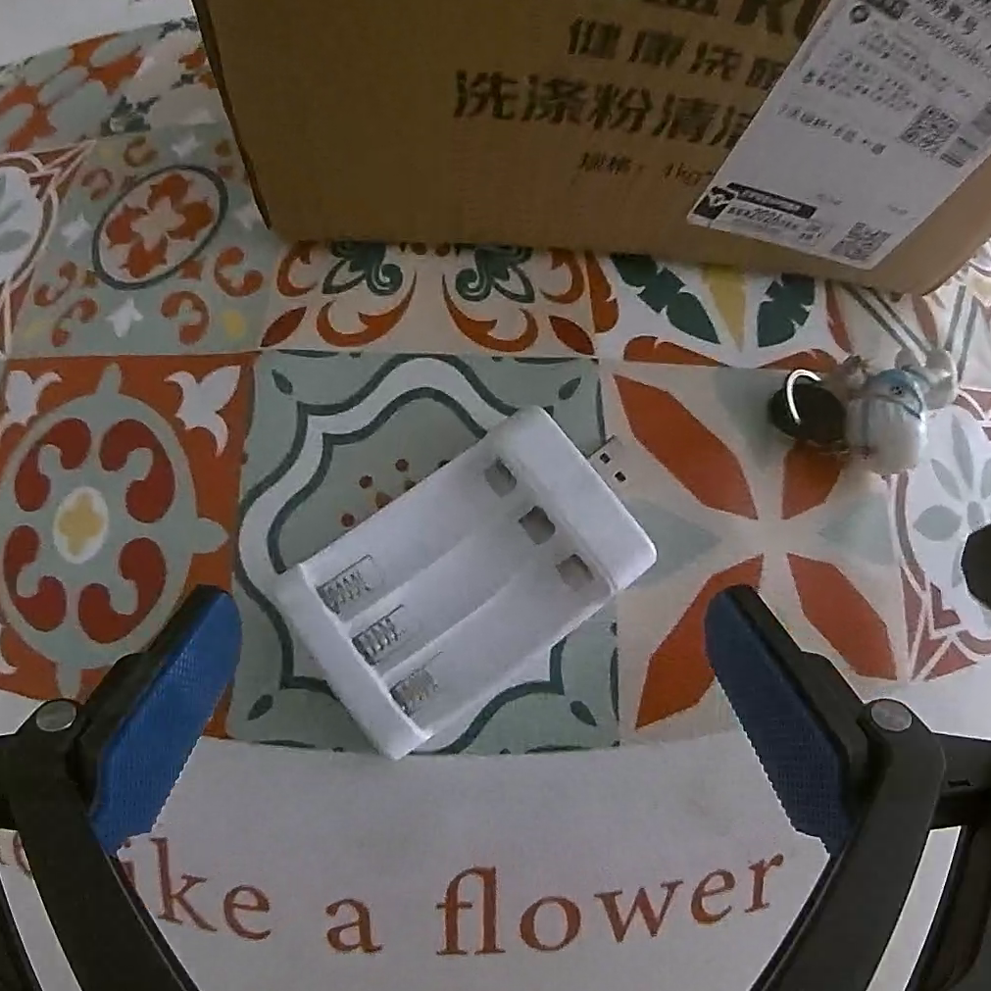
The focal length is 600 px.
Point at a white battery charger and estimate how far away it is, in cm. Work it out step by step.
Location: (466, 580)
Edges: (405, 493), (527, 665)
Apparent size = √((527 - 405)² + (665 - 493)²) = 211 px
Physical size ≈ 4.8 cm
Distance = focal length × physical size / apparent size = 600 × 4.8 / 211 = 13.6 cm
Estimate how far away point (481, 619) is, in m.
0.128
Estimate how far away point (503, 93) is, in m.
0.116
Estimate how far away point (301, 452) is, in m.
0.148
